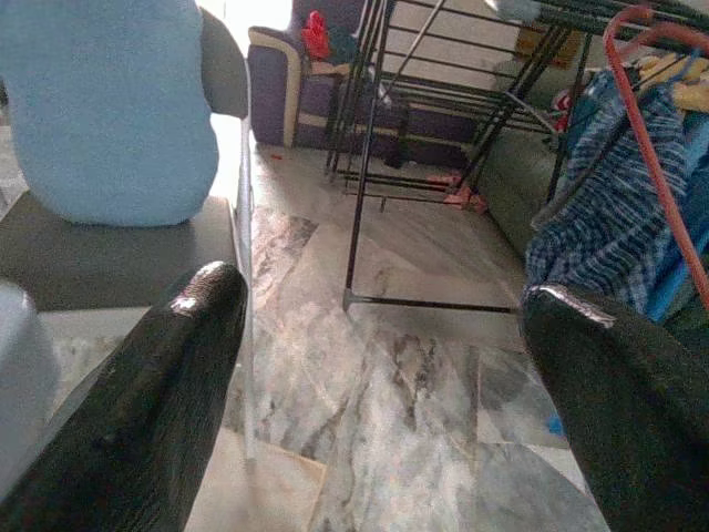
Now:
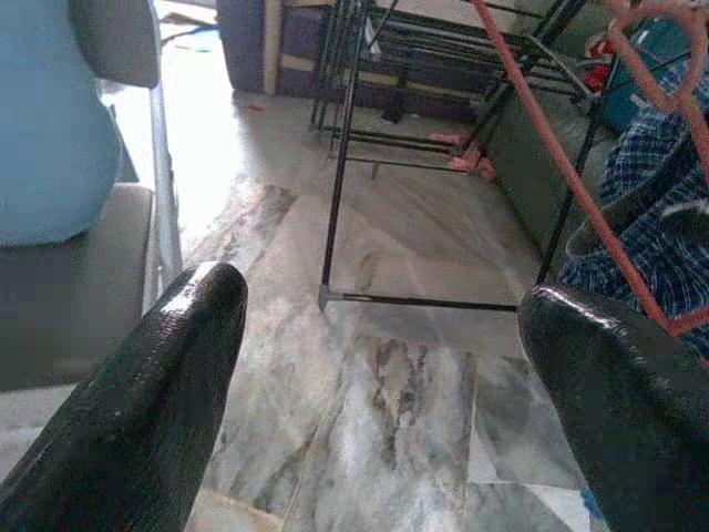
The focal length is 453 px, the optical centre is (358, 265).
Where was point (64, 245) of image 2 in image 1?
[176, 227]
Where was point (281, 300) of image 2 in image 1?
[311, 304]
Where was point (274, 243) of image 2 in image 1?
[301, 260]
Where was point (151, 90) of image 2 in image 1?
[242, 120]
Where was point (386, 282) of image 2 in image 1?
[398, 290]
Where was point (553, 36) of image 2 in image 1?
[525, 91]
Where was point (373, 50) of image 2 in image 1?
[385, 100]
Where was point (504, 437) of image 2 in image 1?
[505, 409]
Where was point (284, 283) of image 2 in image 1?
[312, 290]
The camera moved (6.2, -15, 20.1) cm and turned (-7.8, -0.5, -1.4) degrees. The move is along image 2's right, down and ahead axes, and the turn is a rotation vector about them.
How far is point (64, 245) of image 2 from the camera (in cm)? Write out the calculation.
In image 1: (176, 227)
Lens distortion: small
Corrected for the turn = (176, 227) rotated by (7.8, 0.5, 1.4) degrees = (178, 160)
Shift in x = 178 - 64 = 114 px
Pixels from centre = 178 - 358 = -180 px
Depth = (focal length × move right - pixels from centre × move ahead) / shift = (453 × 6.2 - (-180) × 20.1) / 114 = (2808.6 - (-3618)) / 114 = 6426.6 / 114 = 56.4 cm
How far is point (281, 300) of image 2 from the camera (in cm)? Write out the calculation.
In image 1: (311, 304)
Lens distortion: small
Corrected for the turn = (311, 304) rotated by (7.8, 0.5, 1.4) degrees = (315, 241)
Shift in y = 241 - 300 = -59 px
Pixels from centre = 241 - 265 = -24 px
Depth = (focal length × move down - pixels from centre × move ahead) / shift = (453 × (-15) - (-24) × 20.1) / (-59) = (-6795 - (-482.4)) / (-59) = -6312.6 / (-59) = 107.0 cm
